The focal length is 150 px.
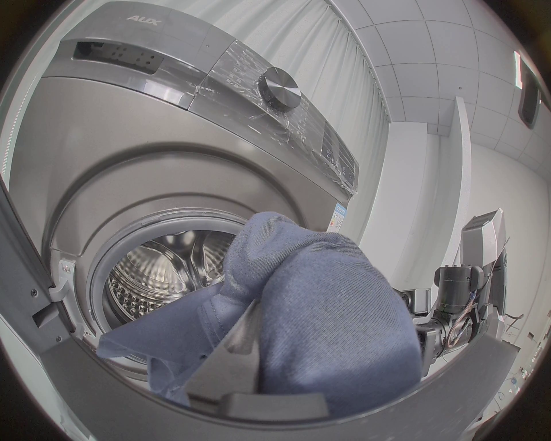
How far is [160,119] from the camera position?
3.81 inches

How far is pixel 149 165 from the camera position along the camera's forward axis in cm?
11.0

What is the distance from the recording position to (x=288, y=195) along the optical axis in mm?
214

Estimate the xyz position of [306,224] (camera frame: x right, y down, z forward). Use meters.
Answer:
(0.055, 0.008, 0.259)

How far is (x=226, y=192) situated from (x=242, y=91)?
0.112 m

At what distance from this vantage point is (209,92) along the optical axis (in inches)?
4.30

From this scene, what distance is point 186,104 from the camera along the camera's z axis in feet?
0.341

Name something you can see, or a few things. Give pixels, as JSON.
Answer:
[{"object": "cloth", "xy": [338, 322]}]

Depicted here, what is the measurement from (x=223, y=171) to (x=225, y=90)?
0.085 meters

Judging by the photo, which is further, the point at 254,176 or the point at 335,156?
the point at 335,156

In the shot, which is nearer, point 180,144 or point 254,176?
point 180,144

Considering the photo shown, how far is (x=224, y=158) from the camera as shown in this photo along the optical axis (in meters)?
0.148

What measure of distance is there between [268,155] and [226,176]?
0.056 meters

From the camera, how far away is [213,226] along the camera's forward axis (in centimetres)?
16.3

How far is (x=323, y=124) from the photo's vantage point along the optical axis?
21.6 centimetres

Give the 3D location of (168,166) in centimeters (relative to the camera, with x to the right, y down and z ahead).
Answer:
(-10.4, -5.2, 12.2)

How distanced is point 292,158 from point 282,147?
0.81 inches

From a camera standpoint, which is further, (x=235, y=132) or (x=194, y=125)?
(x=235, y=132)
